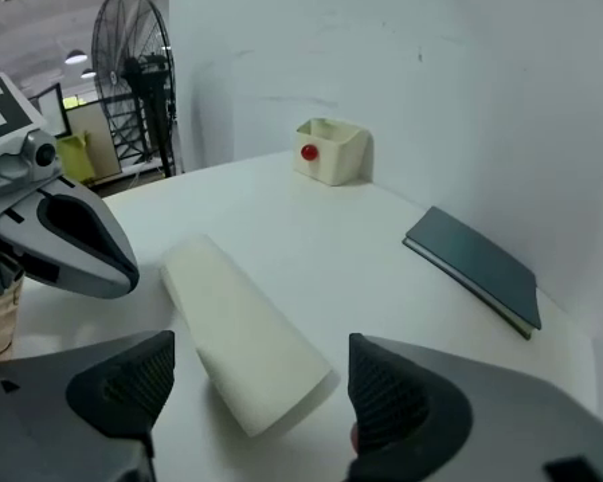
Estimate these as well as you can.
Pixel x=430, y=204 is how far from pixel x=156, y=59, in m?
1.231 m
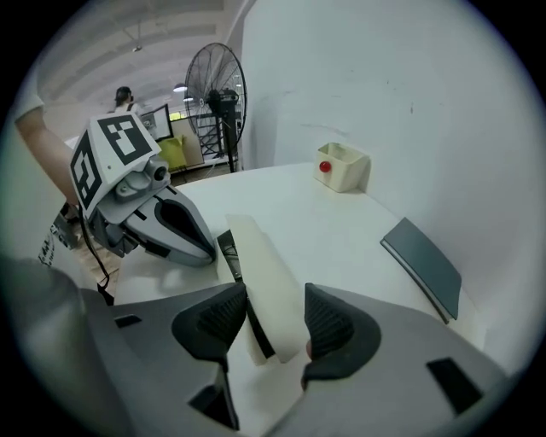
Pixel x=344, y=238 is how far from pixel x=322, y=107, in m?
0.487 m
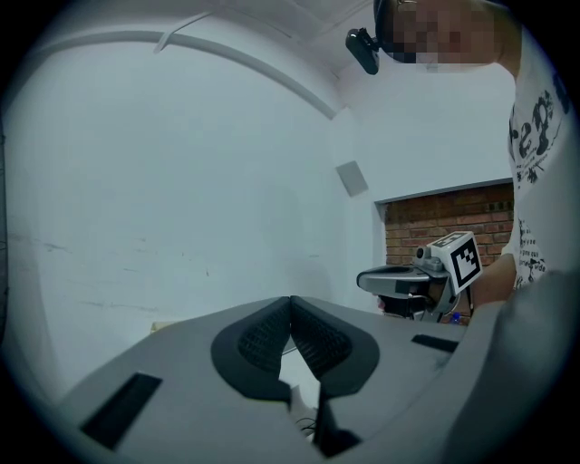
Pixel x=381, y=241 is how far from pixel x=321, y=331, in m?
1.060 m
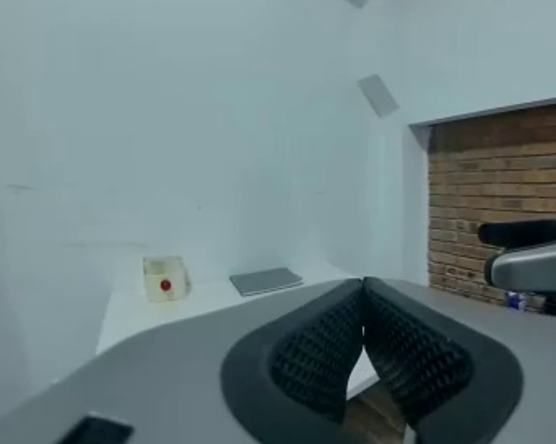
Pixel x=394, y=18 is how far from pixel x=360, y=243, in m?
1.319 m
